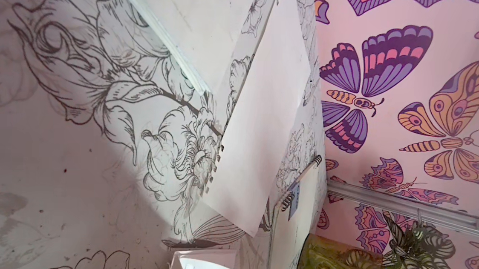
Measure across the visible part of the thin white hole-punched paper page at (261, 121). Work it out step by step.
True size ≈ 25.1 cm
Edge pixels: (227, 219), (298, 17)
Size in pixels = √((298 - 227)² + (219 - 17)²) = 214 px
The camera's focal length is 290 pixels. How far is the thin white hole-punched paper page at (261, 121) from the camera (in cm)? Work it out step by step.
Depth = focal length × true size / size in pixels = 290 × 25.1 / 214 = 34.0 cm
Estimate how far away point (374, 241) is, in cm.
80.0
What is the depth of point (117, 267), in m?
0.175
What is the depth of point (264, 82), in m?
0.312
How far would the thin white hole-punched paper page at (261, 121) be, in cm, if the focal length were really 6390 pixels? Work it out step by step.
Depth = focal length × true size / size in pixels = 6390 × 25.1 / 214 = 749.5 cm
